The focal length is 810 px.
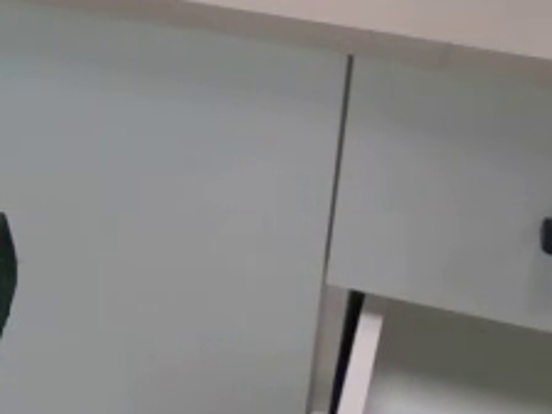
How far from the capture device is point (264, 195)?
57.3 cm

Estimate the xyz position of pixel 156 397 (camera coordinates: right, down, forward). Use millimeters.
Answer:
(-125, 197, 815)

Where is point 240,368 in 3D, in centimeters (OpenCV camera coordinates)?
(-3.5, 15.1, 74.1)

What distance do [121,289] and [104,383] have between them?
6.85 inches

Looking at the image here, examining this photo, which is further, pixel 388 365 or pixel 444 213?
pixel 388 365

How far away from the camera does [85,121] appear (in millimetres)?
557

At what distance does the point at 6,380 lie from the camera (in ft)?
2.83

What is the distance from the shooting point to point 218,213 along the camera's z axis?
0.60m

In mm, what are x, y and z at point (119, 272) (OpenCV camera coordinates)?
(-134, 55, 674)

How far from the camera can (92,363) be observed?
0.80m

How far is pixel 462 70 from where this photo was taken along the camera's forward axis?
44.8 centimetres

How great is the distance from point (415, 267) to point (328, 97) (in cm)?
16.1

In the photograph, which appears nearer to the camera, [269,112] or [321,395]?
[269,112]

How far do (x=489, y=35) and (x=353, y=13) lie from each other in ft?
0.24

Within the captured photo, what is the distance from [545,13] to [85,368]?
0.56 m

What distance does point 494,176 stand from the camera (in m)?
0.51

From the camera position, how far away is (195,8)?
1.497ft

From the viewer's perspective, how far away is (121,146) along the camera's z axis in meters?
0.57

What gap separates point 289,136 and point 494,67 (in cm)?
14.1
